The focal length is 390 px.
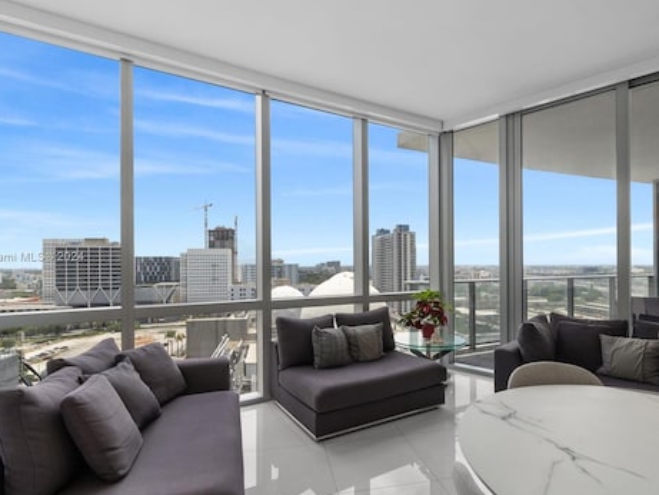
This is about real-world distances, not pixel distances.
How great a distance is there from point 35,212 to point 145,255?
2.46 ft

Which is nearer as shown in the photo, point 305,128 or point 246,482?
point 246,482

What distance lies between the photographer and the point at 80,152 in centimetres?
308

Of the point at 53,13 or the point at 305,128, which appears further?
the point at 305,128

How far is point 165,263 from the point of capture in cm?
335

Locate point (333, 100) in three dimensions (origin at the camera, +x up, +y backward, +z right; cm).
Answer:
(145, -394, 6)

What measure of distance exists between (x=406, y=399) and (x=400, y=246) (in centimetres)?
197

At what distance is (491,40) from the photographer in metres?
2.90

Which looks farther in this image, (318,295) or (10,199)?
(318,295)

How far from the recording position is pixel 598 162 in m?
3.54

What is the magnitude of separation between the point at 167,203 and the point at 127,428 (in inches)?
79.9

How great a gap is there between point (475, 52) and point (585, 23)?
76 cm

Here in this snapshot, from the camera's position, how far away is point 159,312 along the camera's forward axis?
3256 millimetres

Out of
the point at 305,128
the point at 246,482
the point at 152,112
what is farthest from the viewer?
the point at 305,128

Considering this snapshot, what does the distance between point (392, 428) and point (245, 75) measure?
317 centimetres

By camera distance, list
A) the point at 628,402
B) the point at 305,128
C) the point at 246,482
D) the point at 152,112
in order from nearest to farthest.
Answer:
the point at 628,402
the point at 246,482
the point at 152,112
the point at 305,128

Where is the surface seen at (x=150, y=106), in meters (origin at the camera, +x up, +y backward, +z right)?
(1.15, -3.35, -1.44)

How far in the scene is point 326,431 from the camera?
9.06 ft

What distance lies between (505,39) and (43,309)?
3873 mm

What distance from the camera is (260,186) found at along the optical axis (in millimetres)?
3739

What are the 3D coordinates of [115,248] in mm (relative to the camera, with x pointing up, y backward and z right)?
(-11, -3136, -1627)

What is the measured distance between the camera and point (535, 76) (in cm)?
346

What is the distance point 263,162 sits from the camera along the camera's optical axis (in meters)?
3.74
